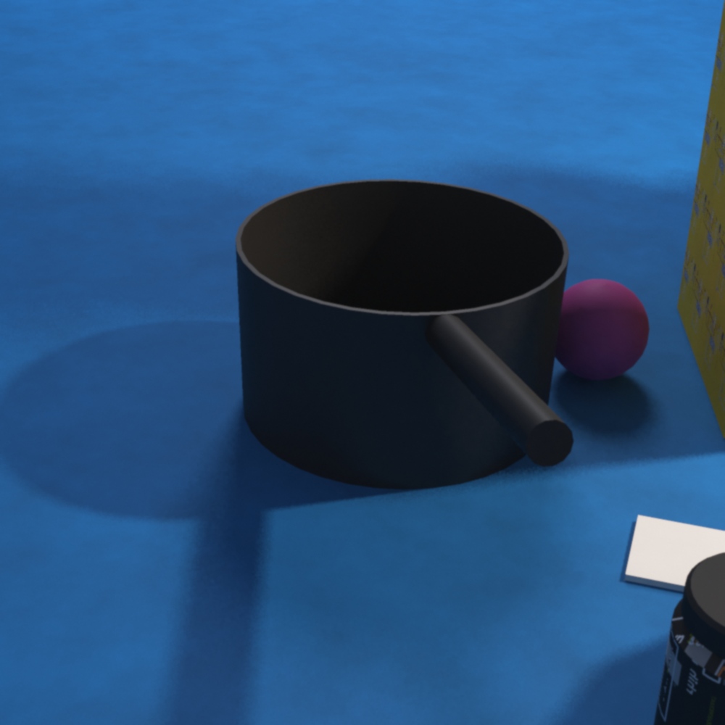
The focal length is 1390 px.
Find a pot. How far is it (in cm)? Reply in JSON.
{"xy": [391, 365], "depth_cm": 76.5}
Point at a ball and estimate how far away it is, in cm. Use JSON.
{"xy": [601, 330], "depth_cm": 88.6}
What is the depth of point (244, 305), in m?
0.817
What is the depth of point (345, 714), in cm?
64.3
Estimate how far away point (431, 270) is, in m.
0.947
